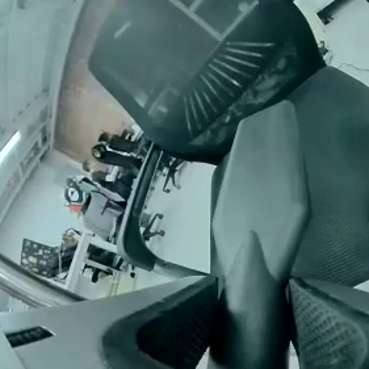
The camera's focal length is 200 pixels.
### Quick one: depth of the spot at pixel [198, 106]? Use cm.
Around 51 cm.

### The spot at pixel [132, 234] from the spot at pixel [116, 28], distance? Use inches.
Roughly 22 in.

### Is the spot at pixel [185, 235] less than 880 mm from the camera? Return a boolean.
False

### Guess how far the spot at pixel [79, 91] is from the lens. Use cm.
Somewhere near 388 cm.

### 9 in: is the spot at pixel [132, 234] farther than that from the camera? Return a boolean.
True

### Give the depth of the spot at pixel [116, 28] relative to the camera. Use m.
I'd estimate 0.50 m.

